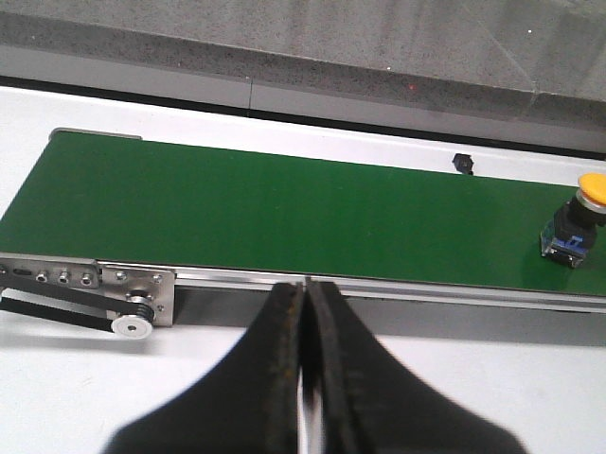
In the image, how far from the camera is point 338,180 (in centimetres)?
44.3

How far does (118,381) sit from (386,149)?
17.02 inches

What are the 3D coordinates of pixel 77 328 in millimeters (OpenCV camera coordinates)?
(-174, 94, 360)

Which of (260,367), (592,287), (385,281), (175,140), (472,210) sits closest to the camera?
(260,367)

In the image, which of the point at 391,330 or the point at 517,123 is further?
the point at 517,123

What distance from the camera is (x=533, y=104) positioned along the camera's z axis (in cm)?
63.0

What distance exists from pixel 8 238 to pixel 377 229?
0.28 m

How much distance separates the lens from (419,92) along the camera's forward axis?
61.0 centimetres

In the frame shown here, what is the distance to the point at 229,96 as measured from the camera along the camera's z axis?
2.013 feet

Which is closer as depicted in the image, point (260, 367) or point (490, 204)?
point (260, 367)

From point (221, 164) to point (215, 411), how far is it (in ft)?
1.24

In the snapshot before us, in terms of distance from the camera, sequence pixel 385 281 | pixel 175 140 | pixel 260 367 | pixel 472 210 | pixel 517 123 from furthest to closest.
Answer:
pixel 517 123, pixel 175 140, pixel 472 210, pixel 385 281, pixel 260 367

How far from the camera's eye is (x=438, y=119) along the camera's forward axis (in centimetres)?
64.9

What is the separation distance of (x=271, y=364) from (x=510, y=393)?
0.37 m

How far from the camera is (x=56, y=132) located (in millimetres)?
422

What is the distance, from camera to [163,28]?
56.1cm

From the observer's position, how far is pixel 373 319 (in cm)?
41.7

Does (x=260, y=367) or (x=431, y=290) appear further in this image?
(x=431, y=290)

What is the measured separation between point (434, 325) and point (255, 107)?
14.51 inches

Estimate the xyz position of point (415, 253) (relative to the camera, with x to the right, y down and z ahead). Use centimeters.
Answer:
(9.2, 3.9, 38.5)

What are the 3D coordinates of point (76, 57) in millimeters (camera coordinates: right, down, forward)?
(-276, -180, 567)

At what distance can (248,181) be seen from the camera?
0.42m

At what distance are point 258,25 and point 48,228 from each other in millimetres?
409
